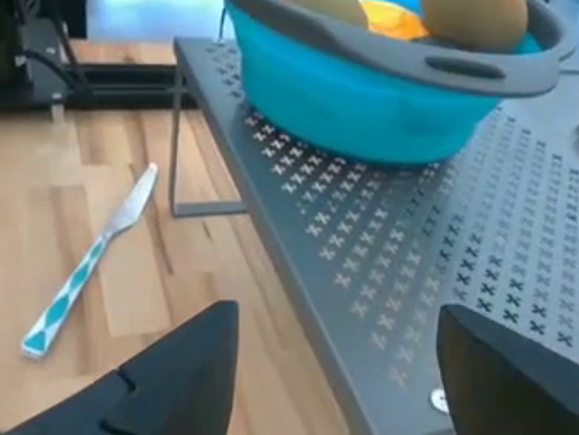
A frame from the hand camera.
Query: Tell the distance of the fingers tips to the grey rack at [510, 283]. Report lengths in cm.
Result: 16.1 cm
